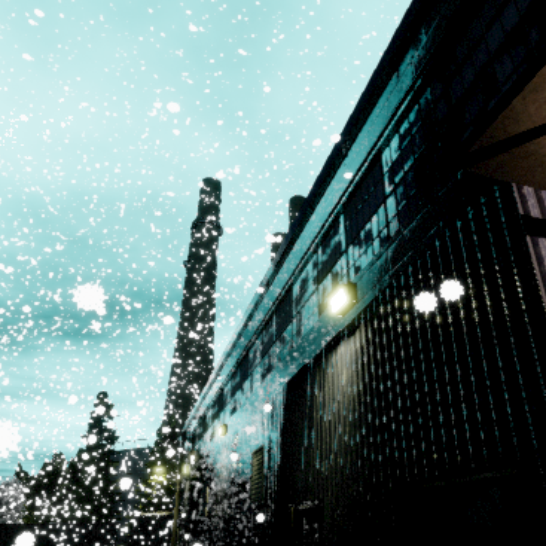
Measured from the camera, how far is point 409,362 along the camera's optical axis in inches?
171

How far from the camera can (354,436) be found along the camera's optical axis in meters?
5.28

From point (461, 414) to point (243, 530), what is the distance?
26.3 ft

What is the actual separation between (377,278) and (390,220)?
0.74 m

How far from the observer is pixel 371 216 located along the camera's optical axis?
239 inches

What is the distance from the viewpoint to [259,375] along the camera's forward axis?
11109 mm

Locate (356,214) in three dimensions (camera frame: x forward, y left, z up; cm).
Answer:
(659, -121, 81)

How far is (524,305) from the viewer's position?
299 centimetres

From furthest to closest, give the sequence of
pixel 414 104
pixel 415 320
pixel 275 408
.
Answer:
1. pixel 275 408
2. pixel 414 104
3. pixel 415 320

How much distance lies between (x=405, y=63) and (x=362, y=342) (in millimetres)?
3252

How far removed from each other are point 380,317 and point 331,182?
9.93 ft

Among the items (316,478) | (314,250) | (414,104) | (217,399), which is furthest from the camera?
(217,399)

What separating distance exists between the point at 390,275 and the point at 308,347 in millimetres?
2733

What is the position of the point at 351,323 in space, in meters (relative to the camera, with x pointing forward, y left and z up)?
(5.83, -1.02, -0.63)

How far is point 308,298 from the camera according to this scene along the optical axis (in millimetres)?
8221

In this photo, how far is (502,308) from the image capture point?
126 inches

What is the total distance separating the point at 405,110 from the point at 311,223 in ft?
10.0

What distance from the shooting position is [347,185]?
6.69 m

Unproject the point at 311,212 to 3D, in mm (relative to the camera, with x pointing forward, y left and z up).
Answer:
(8176, -725, 1045)

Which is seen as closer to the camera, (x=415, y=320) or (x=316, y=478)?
(x=415, y=320)

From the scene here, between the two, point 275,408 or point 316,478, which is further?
point 275,408

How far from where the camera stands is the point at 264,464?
29.5 feet

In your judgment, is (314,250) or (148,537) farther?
(148,537)
